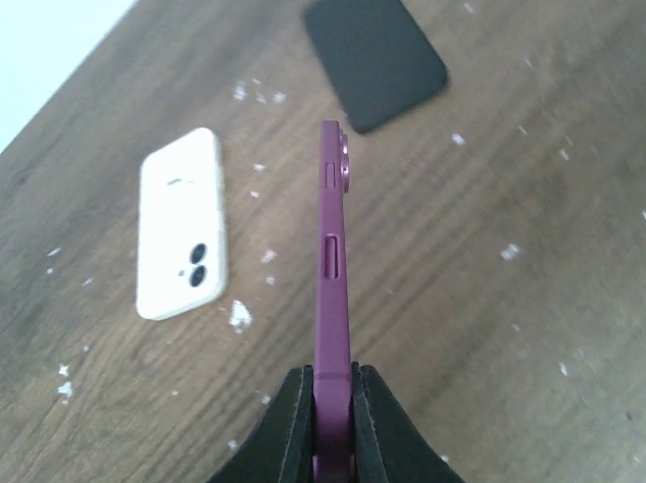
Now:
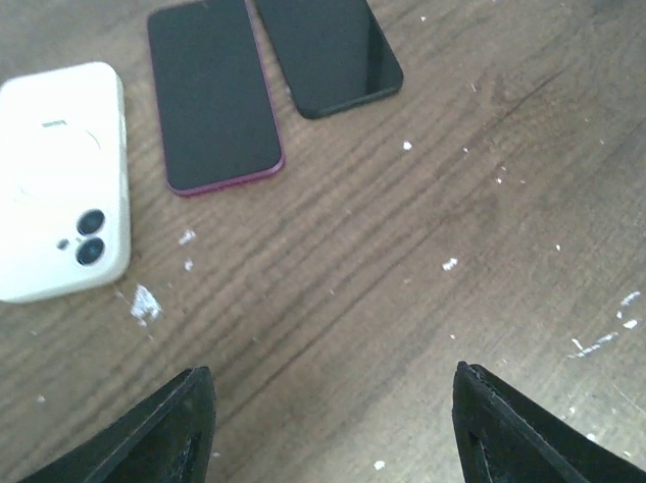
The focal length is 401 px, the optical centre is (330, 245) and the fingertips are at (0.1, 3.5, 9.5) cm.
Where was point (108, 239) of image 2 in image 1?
[210, 265]
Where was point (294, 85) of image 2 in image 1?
[348, 107]
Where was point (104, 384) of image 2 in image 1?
[214, 381]
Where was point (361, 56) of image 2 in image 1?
[406, 64]
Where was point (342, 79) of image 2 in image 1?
[389, 90]
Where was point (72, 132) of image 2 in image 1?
[185, 186]
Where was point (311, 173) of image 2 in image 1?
[367, 183]
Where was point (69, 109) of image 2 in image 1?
[182, 169]
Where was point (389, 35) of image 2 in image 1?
[434, 36]
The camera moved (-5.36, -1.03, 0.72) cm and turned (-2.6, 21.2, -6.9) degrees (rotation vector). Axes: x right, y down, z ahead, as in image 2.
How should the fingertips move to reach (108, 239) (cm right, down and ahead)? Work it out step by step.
Same point in image 1: (210, 265)
Lens distortion: small
Without the rotation = (210, 265) rotated by (2.6, -21.2, 6.9) degrees = (18, 221)
Parallax in x = 18 - 108 = -90 px
Pixels from centre = 18 - 330 = -312 px
Depth = (focal length * move right - pixels from centre * move ahead) / parallax = (401 * (-5.36) - (-312) * 0.72) / (-90) = (-2149.36 - (-224.64)) / (-90) = -1924.72 / (-90) = 21.4 cm
Right of the camera = (x - centre x) * depth / focal length = (108 - 330) * 21.4 / 401 = -11.8 cm
Down from the camera = (y - centre y) * depth / focal length = (239 - 245) * 21.4 / 401 = -0.3 cm
Offset = (right, down, depth) - fingertips = (-11.8, -0.3, 21.4) - (0.1, 3.5, 9.5) = (-11.9, -3.8, 11.9) cm
Between the fingers? no
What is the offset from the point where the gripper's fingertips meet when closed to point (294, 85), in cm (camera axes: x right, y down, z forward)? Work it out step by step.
Same point in image 1: (348, 107)
Lens distortion: small
Without the rotation = (348, 107) rotated by (2.6, -21.2, 6.9) degrees = (213, 73)
Parallax in x = 213 - 294 = -81 px
Pixels from centre = 213 - 330 = -117 px
Depth = (focal length * move right - pixels from centre * move ahead) / parallax = (401 * (-5.36) - (-117) * 0.72) / (-81) = (-2149.36 - (-84.24)) / (-81) = -2065.12 / (-81) = 25.5 cm
Right of the camera = (x - centre x) * depth / focal length = (294 - 330) * 25.5 / 401 = -2.3 cm
Down from the camera = (y - centre y) * depth / focal length = (85 - 245) * 25.5 / 401 = -10.2 cm
Offset = (right, down, depth) - fingertips = (-2.3, -10.2, 25.5) - (0.1, 3.5, 9.5) = (-2.4, -13.7, 16.0) cm
Between the fingers? no
